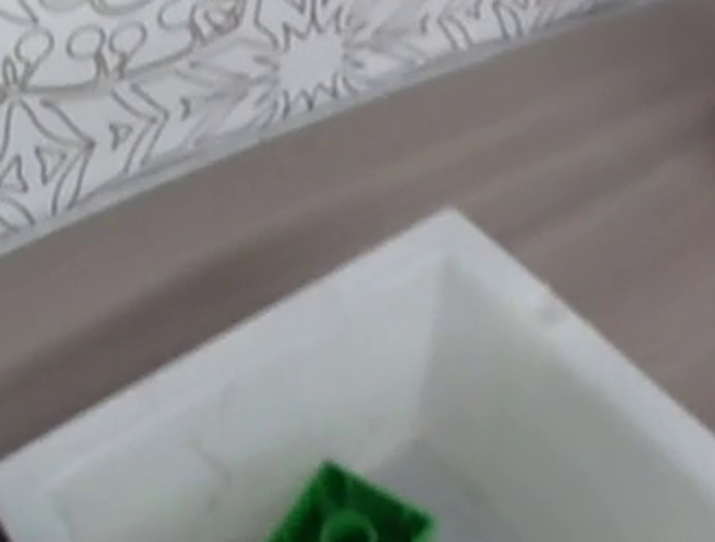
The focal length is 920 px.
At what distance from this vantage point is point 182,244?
0.30m

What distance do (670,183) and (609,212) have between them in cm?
3.4

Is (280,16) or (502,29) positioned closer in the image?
(280,16)

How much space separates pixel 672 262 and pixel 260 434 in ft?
0.58

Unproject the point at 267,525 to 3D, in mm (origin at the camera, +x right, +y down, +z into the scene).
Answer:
(-24, 63, 219)

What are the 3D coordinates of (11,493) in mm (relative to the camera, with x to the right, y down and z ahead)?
(-65, 40, 154)

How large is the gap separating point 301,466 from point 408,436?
3.9cm

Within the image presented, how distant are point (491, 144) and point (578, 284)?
0.07 metres

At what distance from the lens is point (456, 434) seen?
0.23 meters

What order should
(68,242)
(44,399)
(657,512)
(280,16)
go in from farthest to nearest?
(280,16) > (68,242) > (44,399) > (657,512)

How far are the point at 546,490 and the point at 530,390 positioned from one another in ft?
0.10

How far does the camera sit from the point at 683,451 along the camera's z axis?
6.56 inches

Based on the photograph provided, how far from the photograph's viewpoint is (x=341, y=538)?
206mm

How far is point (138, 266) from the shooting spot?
0.969 ft

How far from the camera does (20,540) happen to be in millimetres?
148

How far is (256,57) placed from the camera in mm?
348

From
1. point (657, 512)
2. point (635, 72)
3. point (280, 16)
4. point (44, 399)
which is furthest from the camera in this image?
point (635, 72)

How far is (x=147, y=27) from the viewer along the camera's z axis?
1.015ft

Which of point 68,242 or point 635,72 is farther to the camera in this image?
point 635,72

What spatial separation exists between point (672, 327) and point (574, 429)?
11.4cm

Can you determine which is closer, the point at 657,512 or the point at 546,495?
the point at 657,512

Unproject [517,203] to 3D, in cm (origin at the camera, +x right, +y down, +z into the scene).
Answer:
(5.7, -2.4, 32.3)

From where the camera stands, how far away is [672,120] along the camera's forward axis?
14.28 inches
